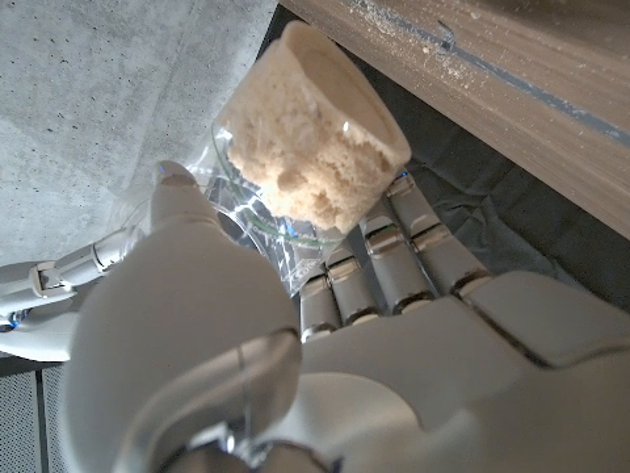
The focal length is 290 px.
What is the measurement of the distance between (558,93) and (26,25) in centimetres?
97.9

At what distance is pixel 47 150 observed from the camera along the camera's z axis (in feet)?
2.67

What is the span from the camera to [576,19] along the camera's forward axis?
13.3cm

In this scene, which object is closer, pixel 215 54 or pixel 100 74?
pixel 100 74

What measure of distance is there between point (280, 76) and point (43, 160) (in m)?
1.07

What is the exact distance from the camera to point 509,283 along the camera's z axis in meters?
0.07

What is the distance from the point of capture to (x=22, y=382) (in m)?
1.16

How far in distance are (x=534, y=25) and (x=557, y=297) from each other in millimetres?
159

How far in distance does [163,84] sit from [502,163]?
0.90 metres

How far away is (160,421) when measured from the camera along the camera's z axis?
4.2cm

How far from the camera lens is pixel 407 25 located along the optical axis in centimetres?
28.4

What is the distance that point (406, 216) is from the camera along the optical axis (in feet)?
0.38

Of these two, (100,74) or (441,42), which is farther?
(100,74)

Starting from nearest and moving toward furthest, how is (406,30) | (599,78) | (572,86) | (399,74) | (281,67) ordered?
(281,67) < (599,78) < (572,86) < (406,30) < (399,74)

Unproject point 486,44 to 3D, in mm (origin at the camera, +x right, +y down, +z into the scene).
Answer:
(120, -124, 209)

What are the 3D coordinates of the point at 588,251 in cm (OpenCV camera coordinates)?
(35.9, 1.9, 38.5)

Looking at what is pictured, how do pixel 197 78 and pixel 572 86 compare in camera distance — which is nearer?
pixel 572 86

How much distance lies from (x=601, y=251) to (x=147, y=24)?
1.03m

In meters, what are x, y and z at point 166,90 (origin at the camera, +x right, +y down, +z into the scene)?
(-0.448, -0.403, 0.884)

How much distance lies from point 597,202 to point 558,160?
0.08 m

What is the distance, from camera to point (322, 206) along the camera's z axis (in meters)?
0.10

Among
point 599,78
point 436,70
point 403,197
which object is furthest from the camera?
point 436,70

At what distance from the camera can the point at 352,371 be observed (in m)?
0.06
